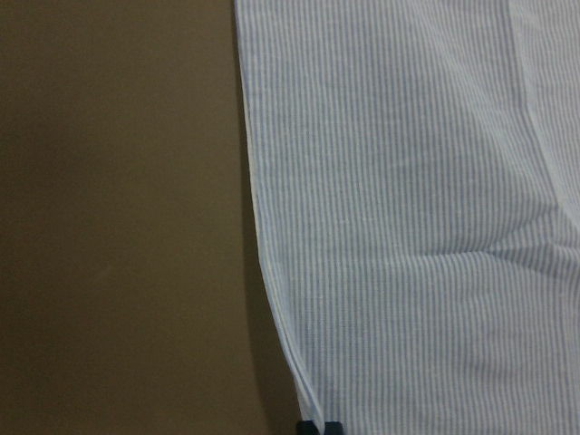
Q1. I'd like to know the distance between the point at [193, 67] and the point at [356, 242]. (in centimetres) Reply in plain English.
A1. In the real scene, the point at [193, 67] and the point at [356, 242] are separated by 9.9 cm, point to point.

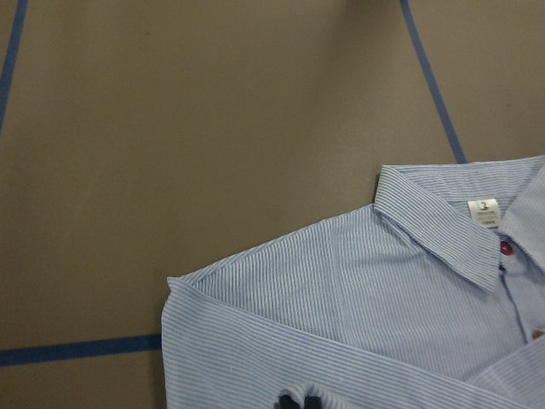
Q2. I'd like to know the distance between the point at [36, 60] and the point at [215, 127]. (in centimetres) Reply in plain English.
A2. In the real scene, the point at [36, 60] and the point at [215, 127] are separated by 17.6 cm, point to point.

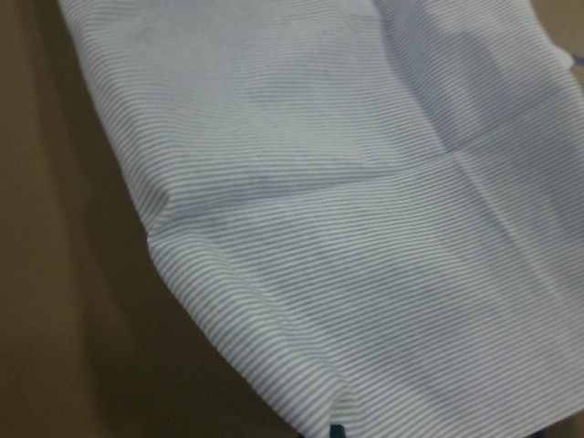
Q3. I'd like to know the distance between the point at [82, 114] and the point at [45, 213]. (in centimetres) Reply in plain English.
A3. In the real scene, the point at [82, 114] and the point at [45, 213] are separated by 5.5 cm, point to point.

